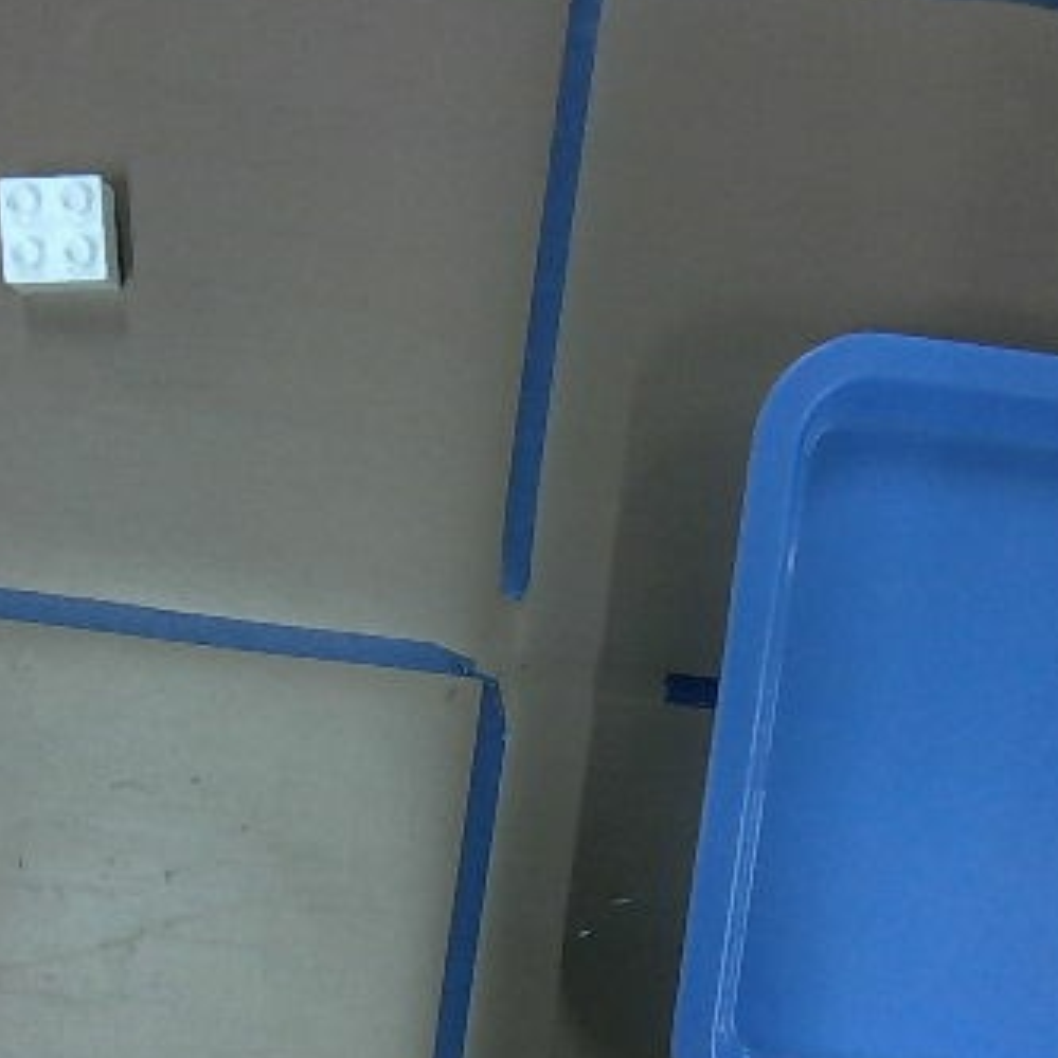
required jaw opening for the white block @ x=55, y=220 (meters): 0.04
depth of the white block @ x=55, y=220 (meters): 0.46
